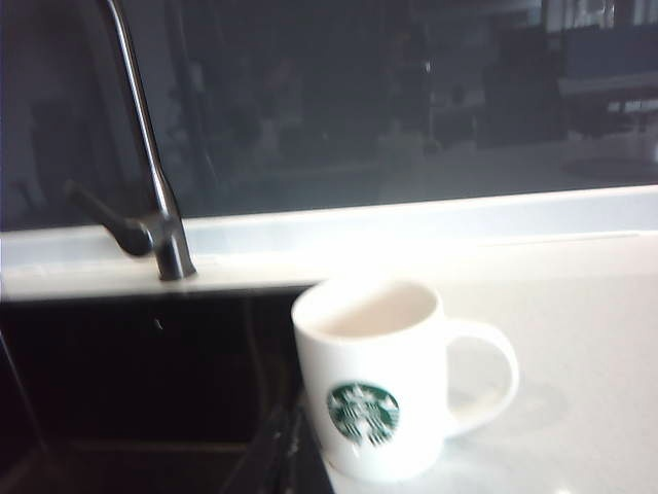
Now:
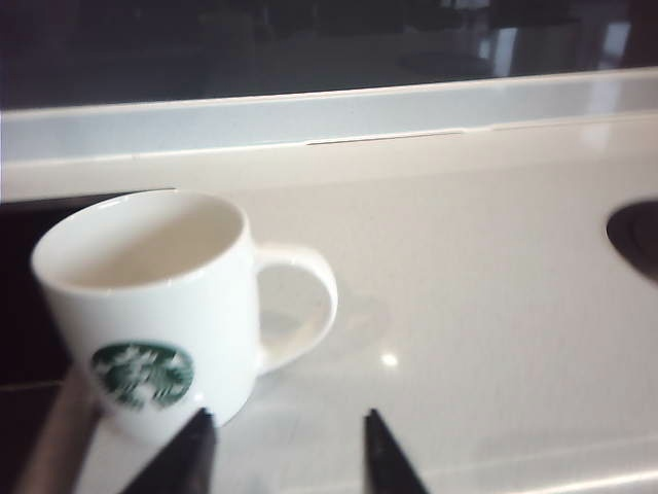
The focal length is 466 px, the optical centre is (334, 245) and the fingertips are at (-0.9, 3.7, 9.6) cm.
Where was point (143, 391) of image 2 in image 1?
[364, 427]
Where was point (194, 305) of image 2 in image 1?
[404, 358]
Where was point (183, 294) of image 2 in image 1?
[394, 349]
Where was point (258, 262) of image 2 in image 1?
[449, 336]
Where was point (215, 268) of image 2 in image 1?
[417, 332]
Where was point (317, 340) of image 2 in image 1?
[494, 415]
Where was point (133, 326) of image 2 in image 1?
[358, 369]
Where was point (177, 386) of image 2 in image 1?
[388, 428]
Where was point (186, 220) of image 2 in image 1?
[392, 297]
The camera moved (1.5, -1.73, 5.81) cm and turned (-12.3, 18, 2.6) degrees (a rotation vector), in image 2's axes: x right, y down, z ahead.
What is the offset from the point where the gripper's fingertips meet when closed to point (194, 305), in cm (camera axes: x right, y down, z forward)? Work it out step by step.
Match in image 1: (404, 358)
Lens distortion: small
With the camera's turn undone = (404, 358) rotated by (12.3, -18, -2.6) degrees = (259, 255)
Shift in x = 259 − 194 = 65 px
Pixels from centre = 259 − 334 = -75 px
Depth = (focal length × move right − pixels from centre × move ahead) ÷ shift = (466 × 1.5 − (-75) × 5.81) ÷ 65 = (699 − (-435.75)) ÷ 65 = 1134.75 ÷ 65 = 17.5 cm
Right of the camera = (x − centre x) × depth ÷ focal length = (194 − 334) × 17.5 ÷ 466 = -5.3 cm
Down from the camera = (y − centre y) × depth ÷ focal length = (305 − 245) × 17.5 ÷ 466 = 2.3 cm
Offset = (right, down, depth) − fingertips = (-5.3, 2.3, 17.5) − (-0.9, 3.7, 9.6) = (-4.4, -1.4, 7.9) cm
Between the fingers? no
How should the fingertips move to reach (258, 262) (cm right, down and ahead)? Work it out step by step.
Match in image 1: (449, 336)
Lens distortion: small
With the camera's turn undone = (449, 336) rotated by (12.3, -18, -2.6) degrees = (301, 231)
Shift in x = 301 − 258 = 43 px
Pixels from centre = 301 − 334 = -33 px
Depth = (focal length × move right − pixels from centre × move ahead) ÷ shift = (466 × 1.5 − (-33) × 5.81) ÷ 43 = (699 − (-191.73)) ÷ 43 = 890.73 ÷ 43 = 20.7 cm
Right of the camera = (x − centre x) × depth ÷ focal length = (258 − 334) × 20.7 ÷ 466 = -3.4 cm
Down from the camera = (y − centre y) × depth ÷ focal length = (262 − 245) × 20.7 ÷ 466 = 0.8 cm
Offset = (right, down, depth) − fingertips = (-3.4, 0.8, 20.7) − (-0.9, 3.7, 9.6) = (-2.5, -2.9, 11.1) cm
Between the fingers? no
